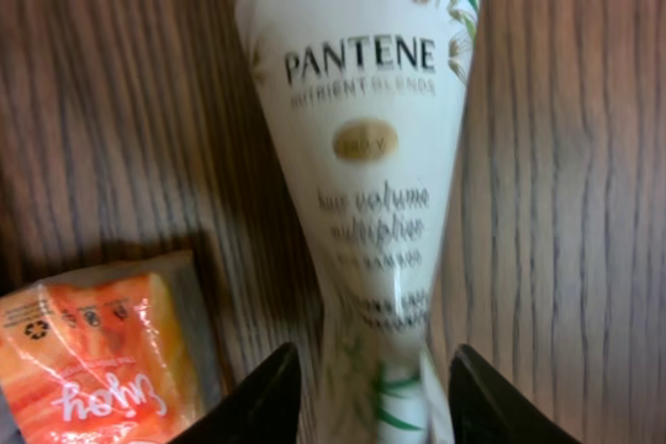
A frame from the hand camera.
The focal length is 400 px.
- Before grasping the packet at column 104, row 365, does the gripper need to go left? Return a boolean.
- true
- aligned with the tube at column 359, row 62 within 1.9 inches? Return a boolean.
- false
